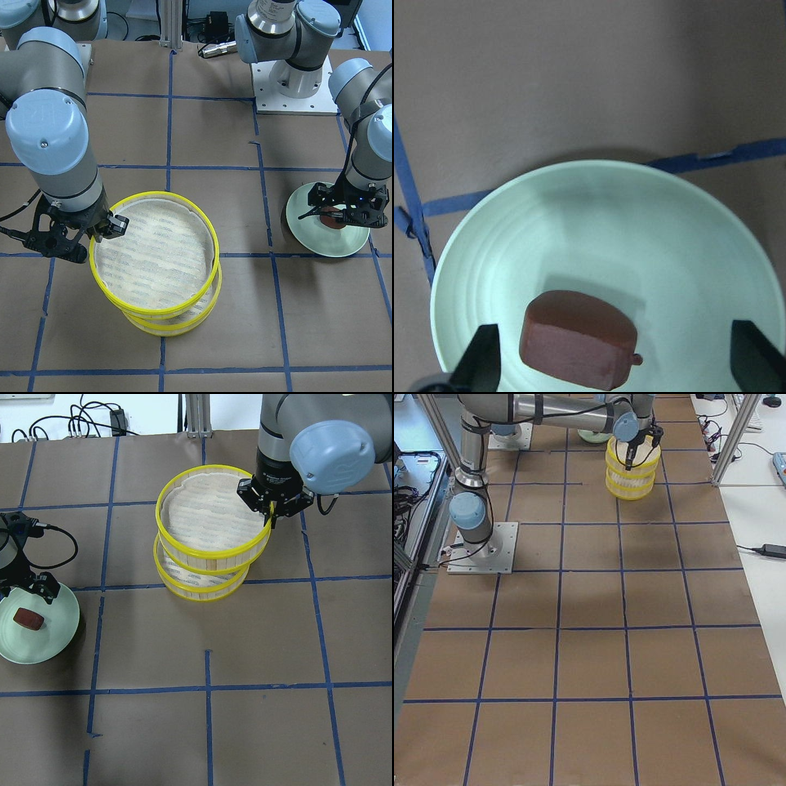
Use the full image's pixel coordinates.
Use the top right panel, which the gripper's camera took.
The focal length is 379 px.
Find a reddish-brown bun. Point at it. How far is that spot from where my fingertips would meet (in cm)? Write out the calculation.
Where the fingertips would meet: at (612, 333), depth: about 16.0 cm
Reddish-brown bun: at (579, 338), depth: about 18.9 cm
Ahead = object depth - fingertip depth = 18.9 - 16.0 = 2.9 cm
Right of the fingertips: about -1.5 cm
Down from the fingertips: about 1.3 cm
Straight-line distance = sqrt(ahead^2 + right^2 + down^2) = sqrt(2.9^2 + (-1.5)^2 + 1.3^2) = 3.5 cm
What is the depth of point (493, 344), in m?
0.136
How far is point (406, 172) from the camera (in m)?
0.234
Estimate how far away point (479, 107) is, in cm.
22.1
